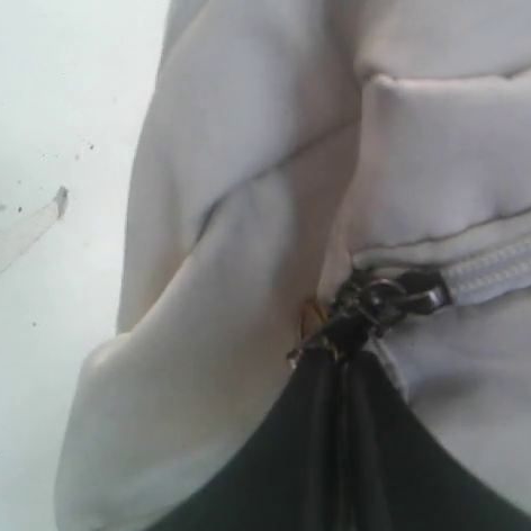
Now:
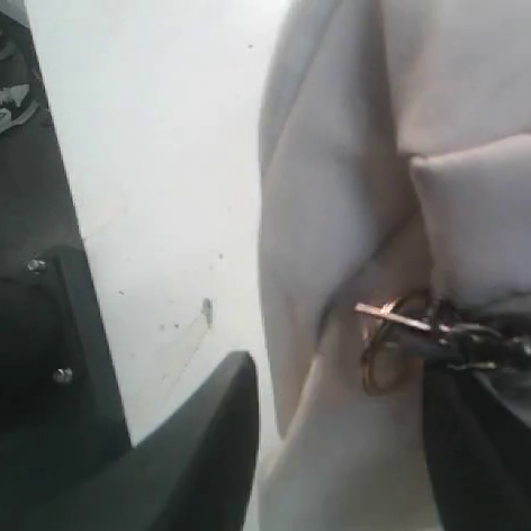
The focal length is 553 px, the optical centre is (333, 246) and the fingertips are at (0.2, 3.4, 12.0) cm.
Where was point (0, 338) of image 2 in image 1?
out of view
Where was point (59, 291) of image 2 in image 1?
out of view
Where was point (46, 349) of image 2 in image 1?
out of view
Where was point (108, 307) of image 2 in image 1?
out of view
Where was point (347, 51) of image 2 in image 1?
out of view
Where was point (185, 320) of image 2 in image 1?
[31, 204]
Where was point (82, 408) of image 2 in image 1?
out of view
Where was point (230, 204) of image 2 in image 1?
[113, 94]
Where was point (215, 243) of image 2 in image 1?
[87, 133]
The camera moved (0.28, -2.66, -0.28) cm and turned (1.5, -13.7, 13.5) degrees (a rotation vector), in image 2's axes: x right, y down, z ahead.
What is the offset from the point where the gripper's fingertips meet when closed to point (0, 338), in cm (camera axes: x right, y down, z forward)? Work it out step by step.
Same point in image 1: out of view, so can't triangulate
Depth by eye ~ 28.5 cm
Right of the camera ~ -17.0 cm
Down from the camera ~ 4.7 cm
From the fingertips = (right, down, depth) - fingertips = (-17.0, 4.7, 28.5) - (0.2, 3.4, 12.0) = (-17.2, 1.3, 16.5) cm
Between the fingers? no
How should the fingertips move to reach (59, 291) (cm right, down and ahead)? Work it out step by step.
Same point in image 1: out of view, so can't triangulate
Depth by eye ~ 33.2 cm
Right of the camera = (x - centre x) * depth / focal length = (59 - 333) * 33.2 / 553 = -16.4 cm
Down from the camera = (y - centre y) * depth / focal length = (291 - 246) * 33.2 / 553 = 2.7 cm
From the fingertips = (right, down, depth) - fingertips = (-16.4, 2.7, 33.2) - (0.2, 3.4, 12.0) = (-16.6, -0.7, 21.2) cm
Between the fingers? no
